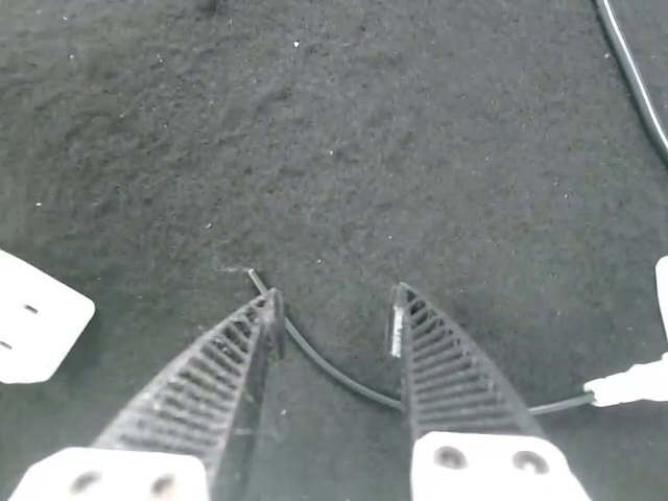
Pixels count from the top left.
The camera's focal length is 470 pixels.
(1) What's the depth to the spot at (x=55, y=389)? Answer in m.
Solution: 0.153
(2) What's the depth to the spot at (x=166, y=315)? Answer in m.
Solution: 0.159
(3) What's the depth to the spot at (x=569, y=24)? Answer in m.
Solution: 0.191
